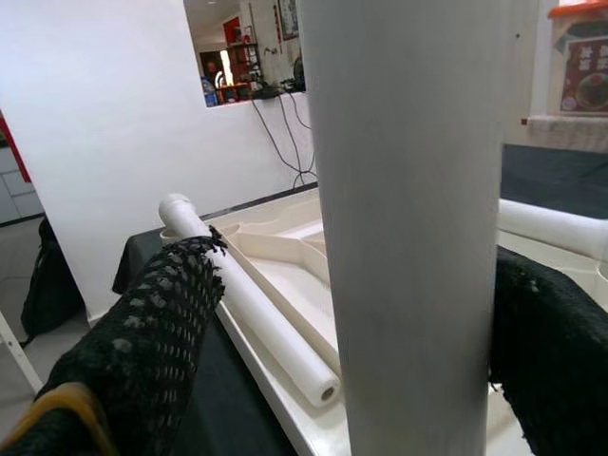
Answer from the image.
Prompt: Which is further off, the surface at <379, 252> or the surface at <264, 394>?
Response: the surface at <264, 394>

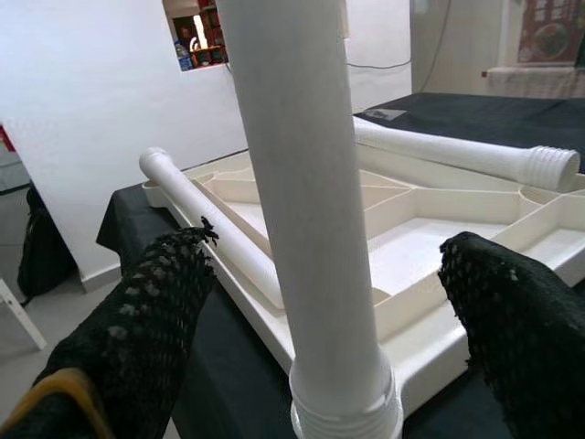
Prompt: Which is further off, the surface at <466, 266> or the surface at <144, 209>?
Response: the surface at <144, 209>

